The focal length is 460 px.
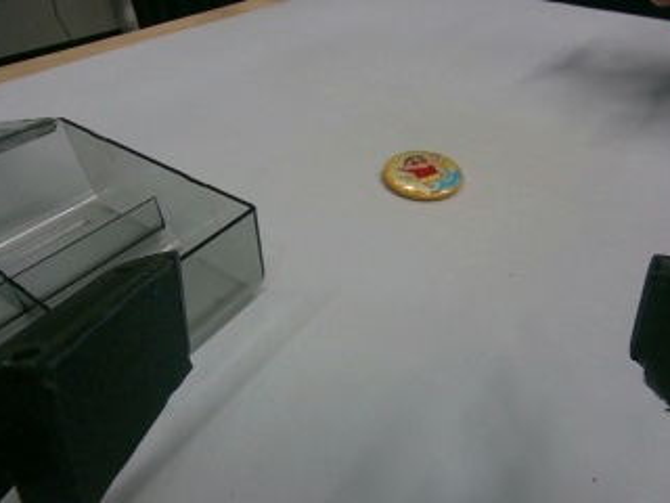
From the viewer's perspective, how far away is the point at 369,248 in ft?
0.699

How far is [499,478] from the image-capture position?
5.30 inches

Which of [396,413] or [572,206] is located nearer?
[396,413]

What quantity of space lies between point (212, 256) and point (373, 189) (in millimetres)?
119

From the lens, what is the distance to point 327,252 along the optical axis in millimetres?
211

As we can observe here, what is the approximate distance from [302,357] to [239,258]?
0.140ft

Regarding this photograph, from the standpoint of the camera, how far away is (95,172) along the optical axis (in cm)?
22.3

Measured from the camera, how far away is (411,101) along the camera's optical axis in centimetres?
33.1

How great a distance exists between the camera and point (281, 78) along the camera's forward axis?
0.365 m

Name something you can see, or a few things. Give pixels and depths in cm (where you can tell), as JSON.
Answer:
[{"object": "box", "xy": [80, 239]}, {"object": "badge", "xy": [421, 175], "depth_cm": 24.7}]

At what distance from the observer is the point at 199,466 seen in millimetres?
141

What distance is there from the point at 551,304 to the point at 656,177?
137mm

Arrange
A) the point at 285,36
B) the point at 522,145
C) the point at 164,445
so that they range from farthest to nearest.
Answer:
1. the point at 285,36
2. the point at 522,145
3. the point at 164,445

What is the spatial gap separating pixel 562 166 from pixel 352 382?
0.626ft

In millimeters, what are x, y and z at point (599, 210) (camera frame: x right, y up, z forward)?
(141, 22, 231)

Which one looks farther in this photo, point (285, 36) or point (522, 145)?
point (285, 36)

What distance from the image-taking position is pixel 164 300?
0.264ft

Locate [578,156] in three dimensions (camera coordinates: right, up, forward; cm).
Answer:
(15.2, 5.9, 27.1)
